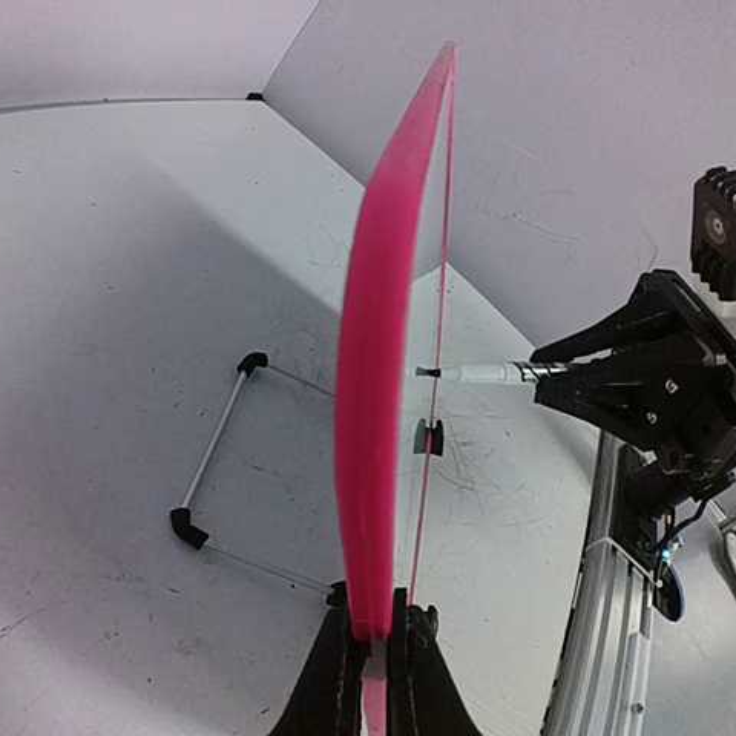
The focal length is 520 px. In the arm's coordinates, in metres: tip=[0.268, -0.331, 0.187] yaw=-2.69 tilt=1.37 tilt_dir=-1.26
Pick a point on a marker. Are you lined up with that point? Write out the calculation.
Marker: pixel (503, 374)
Spot straight below the gripper: (162, 722)
Error right in the picture ≈ 0.070 m
Error up in the picture ≈ 0.127 m
Picture right, in the arm's axes = (cos(yaw), sin(yaw)) = (cos(-2.69), sin(-2.69)) = (-0.900, -0.436)
Picture up, in the arm's axes = (-sin(yaw), cos(yaw)) = (0.436, -0.900)
Move = error right × picture right + error up × picture up = 0.070 × (-0.900, -0.436) + 0.127 × (0.436, -0.900) = (-0.008, -0.145) m
New position = tip + move = (0.268, -0.331) + (-0.008, -0.145) = (0.260, -0.476) m
Distance to move = √((-0.008)² + (-0.145)²) = 0.145 m
Lined up (within 0.02 m)? 0.145 ≥ 0.02, so no
